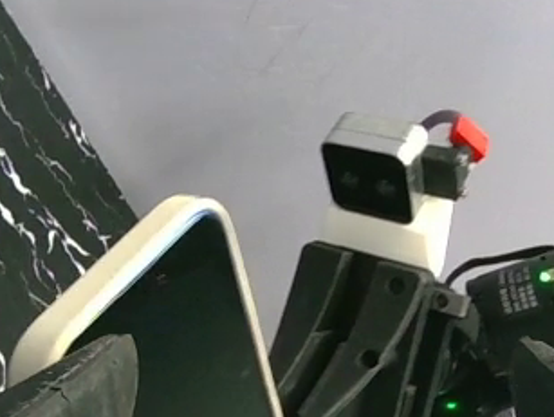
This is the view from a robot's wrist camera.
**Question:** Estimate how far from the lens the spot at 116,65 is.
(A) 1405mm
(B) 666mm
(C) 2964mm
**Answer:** B

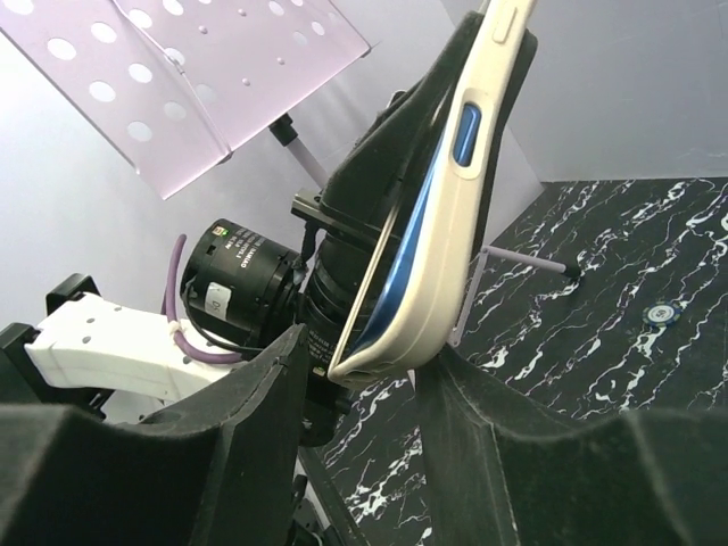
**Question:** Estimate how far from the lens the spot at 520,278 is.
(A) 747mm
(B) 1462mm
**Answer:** A

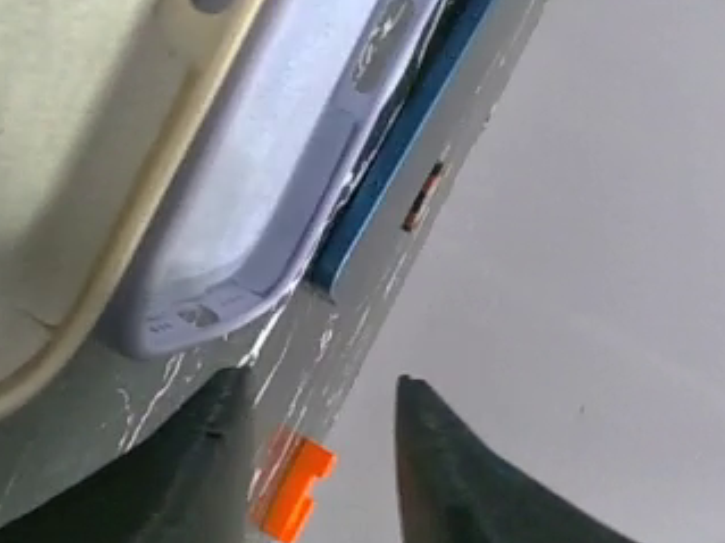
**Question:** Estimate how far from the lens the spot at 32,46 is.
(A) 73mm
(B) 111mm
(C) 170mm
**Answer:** A

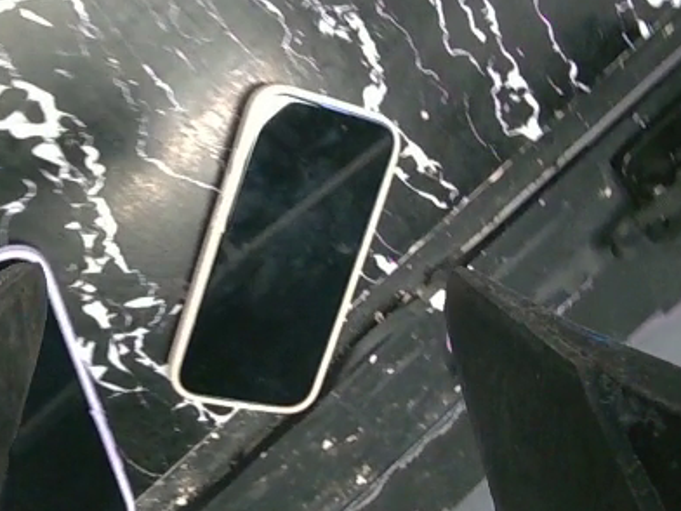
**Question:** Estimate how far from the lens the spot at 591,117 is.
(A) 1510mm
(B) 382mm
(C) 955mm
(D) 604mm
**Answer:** B

